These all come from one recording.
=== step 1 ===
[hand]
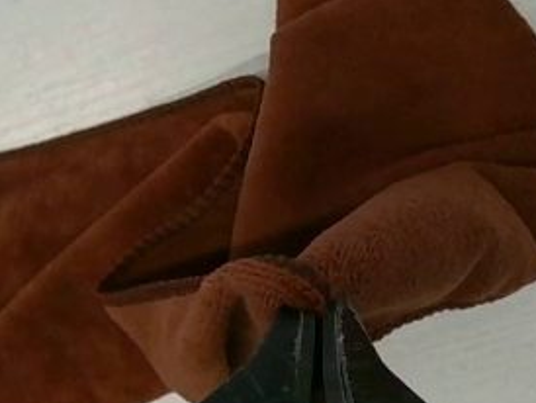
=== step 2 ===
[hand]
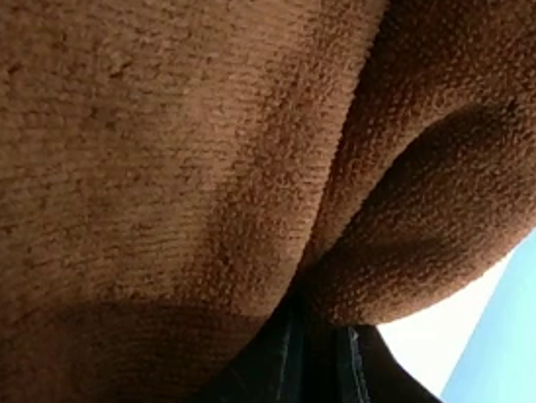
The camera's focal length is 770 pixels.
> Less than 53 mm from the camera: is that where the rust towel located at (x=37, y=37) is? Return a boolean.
False
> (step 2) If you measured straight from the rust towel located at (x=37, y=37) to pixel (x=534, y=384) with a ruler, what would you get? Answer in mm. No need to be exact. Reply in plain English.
Just about 494 mm.
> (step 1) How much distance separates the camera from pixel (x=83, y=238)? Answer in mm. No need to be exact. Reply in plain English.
Its depth is about 316 mm.
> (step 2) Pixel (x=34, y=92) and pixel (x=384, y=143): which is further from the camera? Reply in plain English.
I'd go with pixel (x=384, y=143).
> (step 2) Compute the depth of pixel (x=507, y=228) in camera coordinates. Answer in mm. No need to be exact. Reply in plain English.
Maybe 129 mm.
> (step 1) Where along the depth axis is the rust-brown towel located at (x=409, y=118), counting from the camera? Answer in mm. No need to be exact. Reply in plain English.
Around 268 mm.
